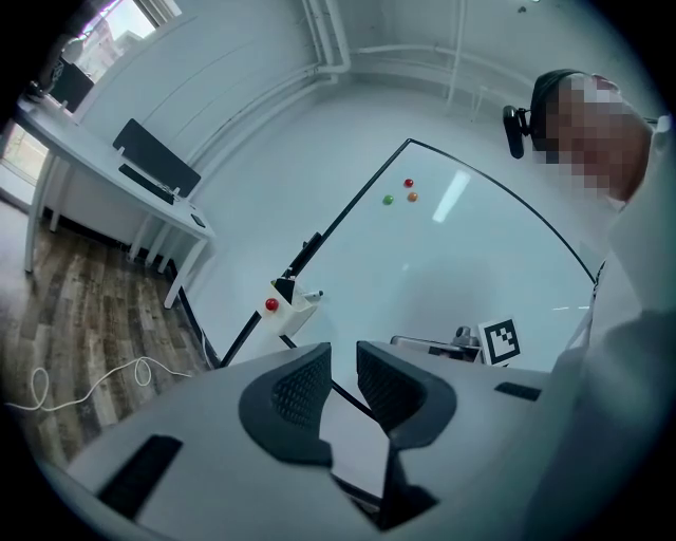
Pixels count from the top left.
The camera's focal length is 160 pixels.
> Can you measure the spot at 410,293 to the box at pixel 294,308 in cm? Leave out the unit.
30.1
> Find the distance between the spot at 477,302 and the camera. (Unit: cm) Leave out the unit.
35.4
> How far does the camera sit from the spot at 356,316 in cm? Leave out the unit.
41.8
> So how far away from us is the spot at 297,164 in this picture in cm? Leave out the unit.
63.9
> i need the depth for the box at pixel 294,308
(Unit: cm) Leave out the unit.
36.7
> checking depth order, the spot at 388,315 or the spot at 229,255 nearer the camera?
spot at 388,315
> What's the depth of the spot at 410,293 in this frame in cm? Leave out the unit.
40.3
